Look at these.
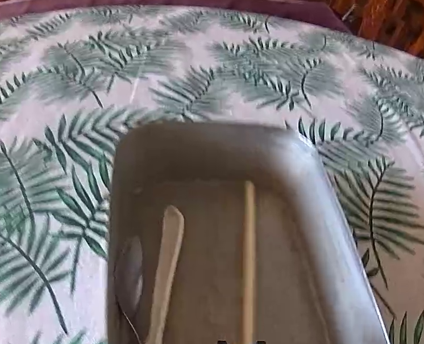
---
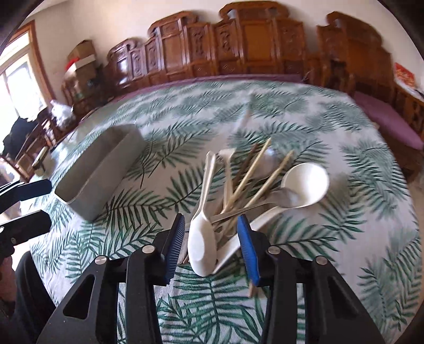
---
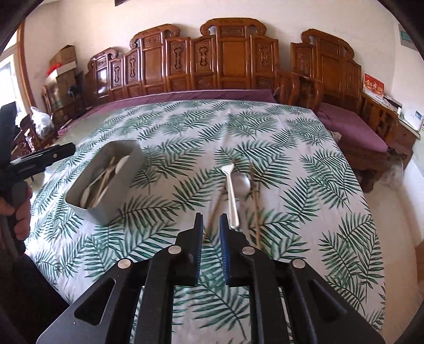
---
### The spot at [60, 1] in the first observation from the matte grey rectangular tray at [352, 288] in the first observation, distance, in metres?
About 1.095 m

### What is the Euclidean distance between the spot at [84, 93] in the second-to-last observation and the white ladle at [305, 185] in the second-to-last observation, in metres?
About 2.167 m

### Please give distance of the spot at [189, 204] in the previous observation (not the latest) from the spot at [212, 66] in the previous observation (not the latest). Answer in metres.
About 1.245 m

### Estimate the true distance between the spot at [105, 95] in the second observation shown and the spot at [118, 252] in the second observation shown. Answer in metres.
About 2.089 m

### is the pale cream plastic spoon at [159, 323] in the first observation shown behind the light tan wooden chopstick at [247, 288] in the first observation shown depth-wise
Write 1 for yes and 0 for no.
0

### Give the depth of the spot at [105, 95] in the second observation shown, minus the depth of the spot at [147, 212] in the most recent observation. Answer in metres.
1.222 m

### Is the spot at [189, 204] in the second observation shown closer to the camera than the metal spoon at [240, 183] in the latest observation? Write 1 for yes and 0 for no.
1

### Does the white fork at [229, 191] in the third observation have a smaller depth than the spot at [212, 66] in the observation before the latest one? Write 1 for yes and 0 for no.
1

